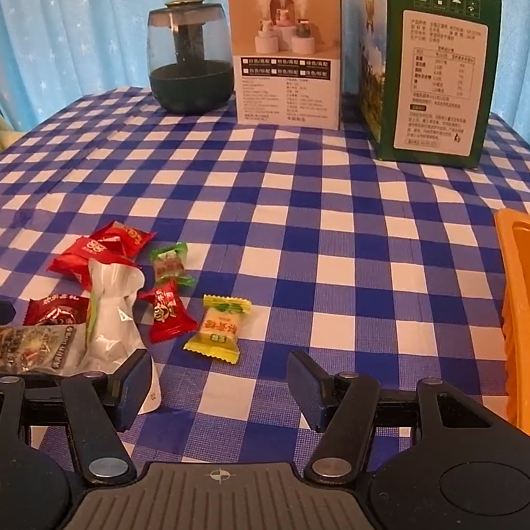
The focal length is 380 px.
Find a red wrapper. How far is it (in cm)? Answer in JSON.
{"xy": [170, 319], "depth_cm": 23.6}
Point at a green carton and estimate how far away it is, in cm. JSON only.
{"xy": [428, 36], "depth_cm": 27.4}
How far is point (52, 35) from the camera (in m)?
0.91
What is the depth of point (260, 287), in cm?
26.4
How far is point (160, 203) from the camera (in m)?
0.35
